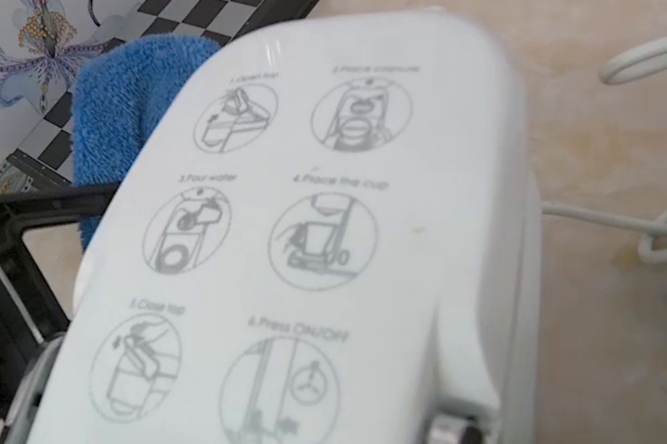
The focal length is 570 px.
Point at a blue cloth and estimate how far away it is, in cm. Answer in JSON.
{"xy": [131, 82], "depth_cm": 19.3}
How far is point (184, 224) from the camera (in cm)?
12.7
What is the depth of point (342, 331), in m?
0.102
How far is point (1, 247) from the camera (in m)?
0.168
